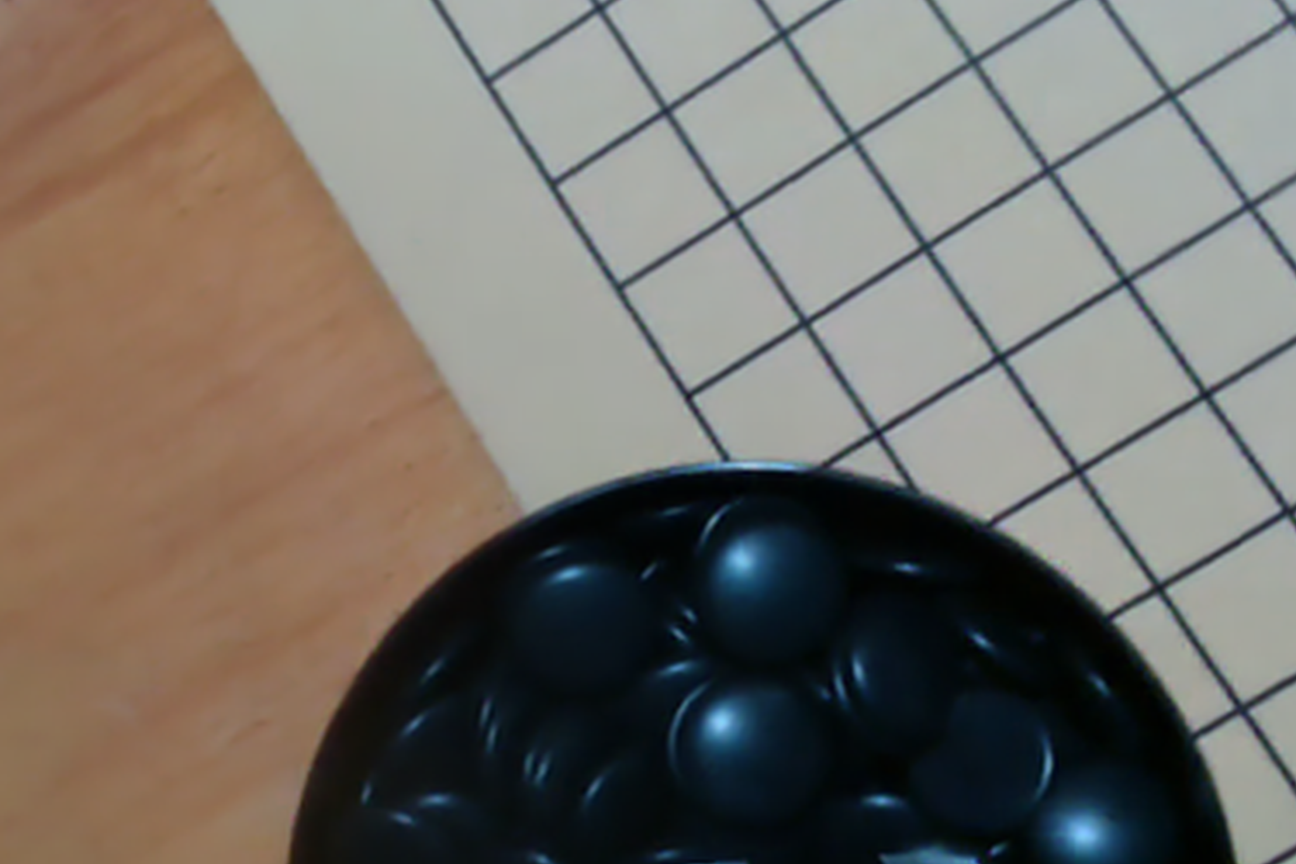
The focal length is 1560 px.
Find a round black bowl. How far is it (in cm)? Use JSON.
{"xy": [748, 672], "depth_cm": 22.3}
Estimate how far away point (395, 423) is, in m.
0.28
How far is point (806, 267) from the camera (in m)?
0.27
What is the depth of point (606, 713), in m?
0.23
